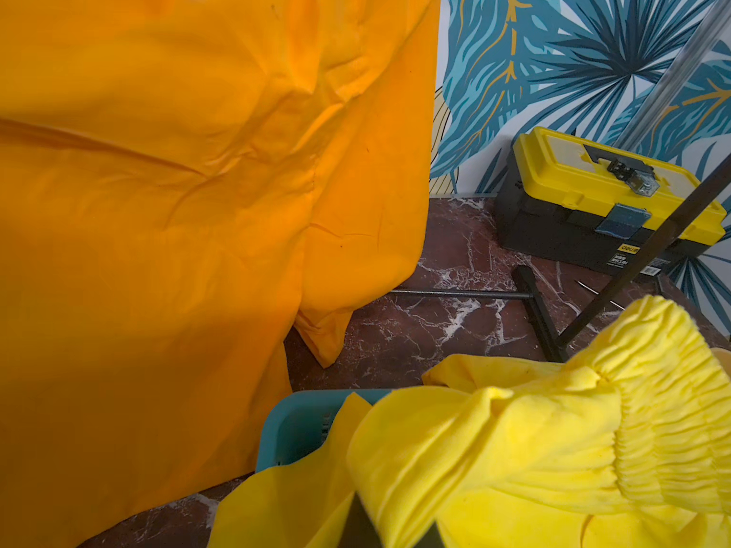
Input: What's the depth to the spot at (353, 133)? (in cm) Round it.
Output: ~28 cm
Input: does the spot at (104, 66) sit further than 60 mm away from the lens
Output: Yes
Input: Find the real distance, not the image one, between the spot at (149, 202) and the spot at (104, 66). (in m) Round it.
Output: ~0.10 m
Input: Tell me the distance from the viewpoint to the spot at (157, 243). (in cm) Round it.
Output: ~24 cm
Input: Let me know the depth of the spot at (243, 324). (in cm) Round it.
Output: ~33 cm
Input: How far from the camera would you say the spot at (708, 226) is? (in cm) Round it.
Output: ~51 cm
